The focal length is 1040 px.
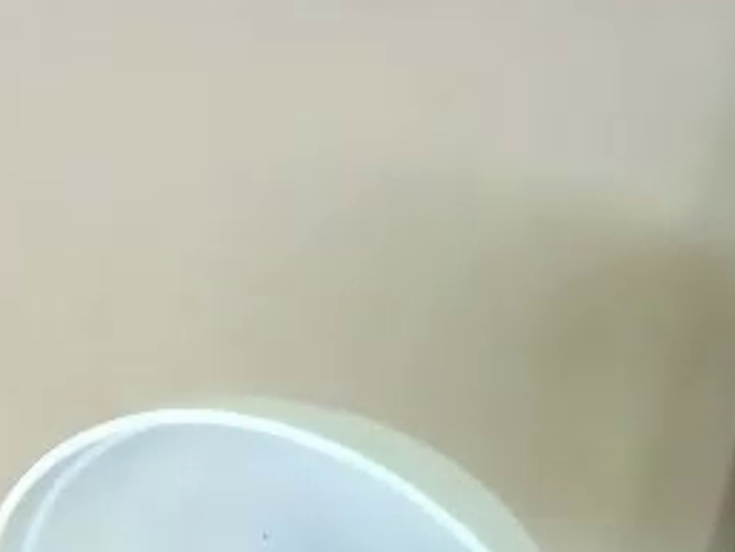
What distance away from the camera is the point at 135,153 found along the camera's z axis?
39.4 centimetres

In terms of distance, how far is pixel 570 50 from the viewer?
33.6cm

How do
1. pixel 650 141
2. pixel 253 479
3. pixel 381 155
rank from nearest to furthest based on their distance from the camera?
pixel 253 479 < pixel 650 141 < pixel 381 155

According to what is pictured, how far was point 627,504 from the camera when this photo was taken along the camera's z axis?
0.357 meters

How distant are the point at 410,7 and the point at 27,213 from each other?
0.177m

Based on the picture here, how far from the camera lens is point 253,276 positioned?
15.25 inches

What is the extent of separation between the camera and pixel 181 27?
37.9 cm

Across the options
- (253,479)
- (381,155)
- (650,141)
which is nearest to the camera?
(253,479)

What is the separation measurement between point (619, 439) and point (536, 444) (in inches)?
1.18

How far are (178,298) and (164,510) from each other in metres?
0.221

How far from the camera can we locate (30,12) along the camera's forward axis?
39.8 centimetres

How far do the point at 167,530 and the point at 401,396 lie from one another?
19.8cm

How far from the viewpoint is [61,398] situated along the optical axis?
0.426 metres

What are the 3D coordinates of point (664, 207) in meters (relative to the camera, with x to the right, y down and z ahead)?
(0.097, -0.024, 0.335)

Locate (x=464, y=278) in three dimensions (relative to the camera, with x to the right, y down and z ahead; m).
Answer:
(0.034, 0.001, 0.361)

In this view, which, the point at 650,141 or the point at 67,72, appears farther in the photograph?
the point at 67,72

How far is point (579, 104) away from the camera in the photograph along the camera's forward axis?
0.338m

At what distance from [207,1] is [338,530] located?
0.250 metres

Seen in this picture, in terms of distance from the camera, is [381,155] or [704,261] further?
[381,155]

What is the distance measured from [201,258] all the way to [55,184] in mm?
72

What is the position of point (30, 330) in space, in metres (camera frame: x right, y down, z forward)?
(-0.143, 0.019, 0.425)

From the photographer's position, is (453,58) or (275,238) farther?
(275,238)

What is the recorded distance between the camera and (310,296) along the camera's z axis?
0.381 meters
